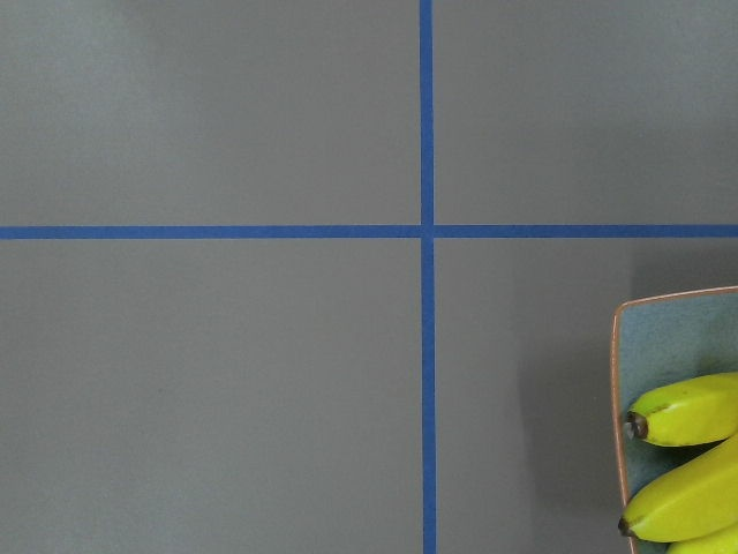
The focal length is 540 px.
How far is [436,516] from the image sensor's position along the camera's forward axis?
1.337ft

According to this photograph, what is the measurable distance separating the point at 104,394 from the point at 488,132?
1.192 feet

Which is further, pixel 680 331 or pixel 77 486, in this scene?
pixel 77 486

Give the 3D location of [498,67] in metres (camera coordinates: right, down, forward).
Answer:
(0.103, -0.168, 0.424)

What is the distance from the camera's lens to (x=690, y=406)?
32.9 centimetres

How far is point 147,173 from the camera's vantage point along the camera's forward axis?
424mm

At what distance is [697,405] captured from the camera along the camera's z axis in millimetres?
328

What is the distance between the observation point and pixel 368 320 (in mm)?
416

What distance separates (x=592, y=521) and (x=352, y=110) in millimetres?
367

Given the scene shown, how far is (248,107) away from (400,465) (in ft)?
0.997

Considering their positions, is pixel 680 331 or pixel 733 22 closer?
pixel 680 331

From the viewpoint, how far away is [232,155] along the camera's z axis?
0.424 m

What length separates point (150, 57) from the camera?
0.429 meters

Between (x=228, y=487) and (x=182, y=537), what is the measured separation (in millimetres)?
52

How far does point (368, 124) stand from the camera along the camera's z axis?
424 mm

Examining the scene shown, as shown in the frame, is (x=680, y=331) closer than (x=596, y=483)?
Yes

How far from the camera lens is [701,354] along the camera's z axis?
354 millimetres

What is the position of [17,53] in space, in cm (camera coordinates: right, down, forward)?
(-28.4, -18.3, 43.1)

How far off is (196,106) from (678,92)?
15.01 inches

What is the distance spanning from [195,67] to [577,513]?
0.457 m

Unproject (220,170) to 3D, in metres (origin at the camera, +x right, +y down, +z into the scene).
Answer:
(-0.117, -0.086, 0.423)
